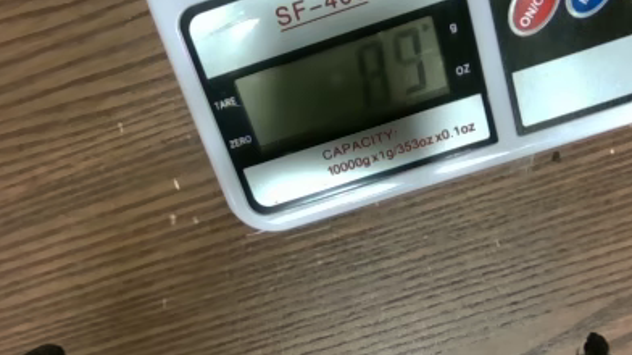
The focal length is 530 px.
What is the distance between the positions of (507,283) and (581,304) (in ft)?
0.082

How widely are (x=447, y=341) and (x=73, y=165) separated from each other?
0.416 feet

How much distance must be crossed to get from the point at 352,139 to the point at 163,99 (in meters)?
0.057

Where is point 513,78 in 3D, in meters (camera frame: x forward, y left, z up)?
(0.133, -0.050, 0.025)

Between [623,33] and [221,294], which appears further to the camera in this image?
[221,294]

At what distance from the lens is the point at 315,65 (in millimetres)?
132

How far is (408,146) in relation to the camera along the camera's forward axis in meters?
0.137

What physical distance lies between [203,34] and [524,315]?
126mm

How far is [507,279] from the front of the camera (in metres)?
0.160

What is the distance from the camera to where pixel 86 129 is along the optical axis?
0.155 meters

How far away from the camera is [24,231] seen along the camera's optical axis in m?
0.161

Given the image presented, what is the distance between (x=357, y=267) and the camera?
16.1 cm

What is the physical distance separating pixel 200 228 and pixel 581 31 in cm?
11.8

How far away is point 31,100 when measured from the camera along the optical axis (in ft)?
0.506

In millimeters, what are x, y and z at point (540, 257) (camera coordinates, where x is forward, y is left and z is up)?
(158, -69, -25)

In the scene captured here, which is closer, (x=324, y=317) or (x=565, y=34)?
(x=565, y=34)

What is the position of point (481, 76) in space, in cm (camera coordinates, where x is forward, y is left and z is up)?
(13.2, -4.2, 2.6)

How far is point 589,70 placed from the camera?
132 mm

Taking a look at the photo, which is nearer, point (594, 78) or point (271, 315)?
point (594, 78)

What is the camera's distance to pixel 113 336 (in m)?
0.167

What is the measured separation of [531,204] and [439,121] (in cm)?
4.4
